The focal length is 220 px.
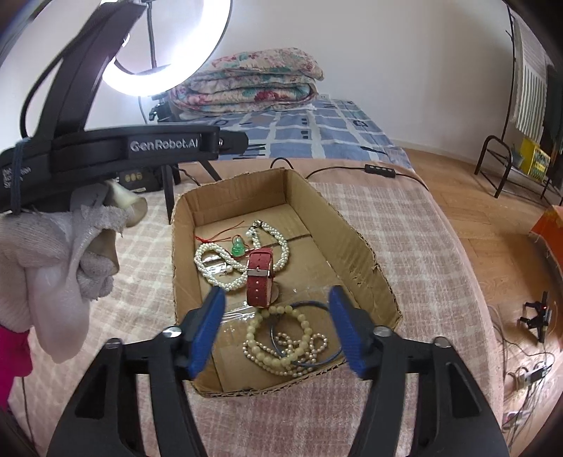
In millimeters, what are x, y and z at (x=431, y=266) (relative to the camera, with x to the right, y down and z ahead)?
(202, 44, 229)

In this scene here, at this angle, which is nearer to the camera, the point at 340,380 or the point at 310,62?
the point at 340,380

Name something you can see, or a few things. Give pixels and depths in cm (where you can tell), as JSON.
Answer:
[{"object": "shallow cardboard box", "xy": [338, 225], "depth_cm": 22.7}, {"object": "white pearl necklace", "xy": [218, 271]}, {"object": "red-strapped watch", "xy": [259, 278], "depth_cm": 18.1}]

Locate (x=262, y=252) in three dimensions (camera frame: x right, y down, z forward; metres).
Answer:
(-0.014, 0.017, 0.197)

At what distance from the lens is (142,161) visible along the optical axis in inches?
2.94

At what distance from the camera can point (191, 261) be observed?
0.801 ft

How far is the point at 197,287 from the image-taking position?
22.8 centimetres

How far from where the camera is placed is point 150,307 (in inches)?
8.58

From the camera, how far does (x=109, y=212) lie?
95mm

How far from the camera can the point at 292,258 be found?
261 mm

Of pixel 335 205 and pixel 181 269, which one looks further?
pixel 335 205

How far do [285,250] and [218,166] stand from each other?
0.293 meters

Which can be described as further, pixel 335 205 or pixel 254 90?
pixel 254 90

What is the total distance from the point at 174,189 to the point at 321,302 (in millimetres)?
364

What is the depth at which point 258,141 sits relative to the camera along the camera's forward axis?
2.021 feet

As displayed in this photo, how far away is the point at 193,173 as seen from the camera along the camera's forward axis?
0.447m

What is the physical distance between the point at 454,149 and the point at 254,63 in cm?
163.1

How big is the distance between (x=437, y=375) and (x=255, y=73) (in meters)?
1.077
